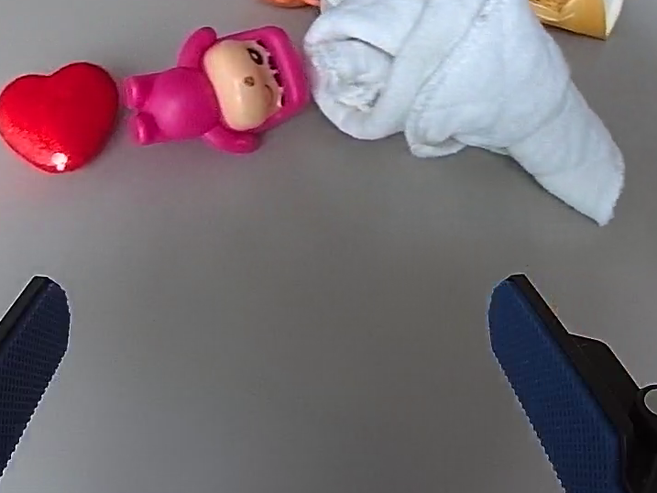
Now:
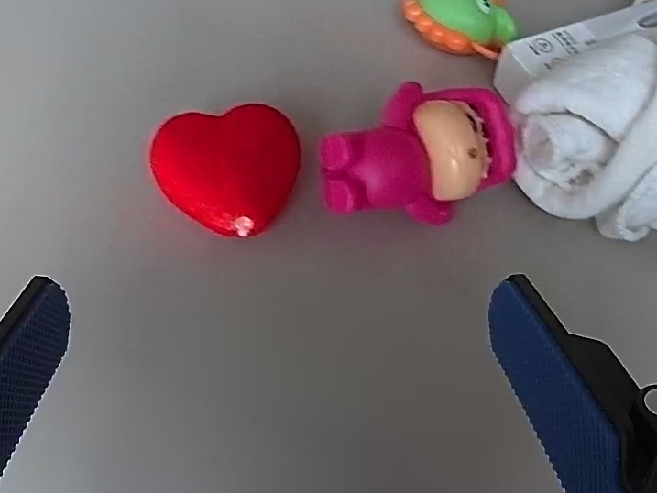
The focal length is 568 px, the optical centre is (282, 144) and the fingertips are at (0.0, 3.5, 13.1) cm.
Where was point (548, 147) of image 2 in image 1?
[327, 71]
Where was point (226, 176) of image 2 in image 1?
[46, 121]
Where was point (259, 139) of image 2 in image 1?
[73, 90]
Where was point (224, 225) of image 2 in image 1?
[45, 162]
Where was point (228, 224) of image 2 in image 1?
[48, 160]
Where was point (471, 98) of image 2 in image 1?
[260, 36]
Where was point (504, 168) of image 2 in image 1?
[295, 96]
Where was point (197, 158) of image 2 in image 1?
[26, 110]
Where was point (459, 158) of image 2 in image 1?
[240, 88]
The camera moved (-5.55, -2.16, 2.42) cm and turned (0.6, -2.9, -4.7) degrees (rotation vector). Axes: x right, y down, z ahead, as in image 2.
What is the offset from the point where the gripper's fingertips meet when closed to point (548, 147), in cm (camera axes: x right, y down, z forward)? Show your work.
In image 1: (327, 71)
Lens distortion: too large to triangulate
Depth ≈ 16.0 cm
Right of the camera ≈ 8.1 cm
Down from the camera ≈ 0.1 cm
Offset = (right, down, depth) - fingertips = (8.1, 0.1, 16.0) - (0.0, 3.5, 13.1) = (8.1, -3.4, 2.9) cm
Would the fingertips close on that exact spot? no
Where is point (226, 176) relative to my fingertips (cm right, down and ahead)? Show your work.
In image 1: (46, 121)
Lens distortion: too large to triangulate
Depth ≈ 16.5 cm
Right of the camera = (x - centre x) × depth / focal length = (226 - 282) × 16.5 / 568 = -1.6 cm
Down from the camera = (y - centre y) × depth / focal length = (176 - 144) × 16.5 / 568 = 0.9 cm
Offset = (right, down, depth) - fingertips = (-1.6, 0.9, 16.5) - (0.0, 3.5, 13.1) = (-1.6, -2.6, 3.4) cm
Would the fingertips close on that exact spot? no
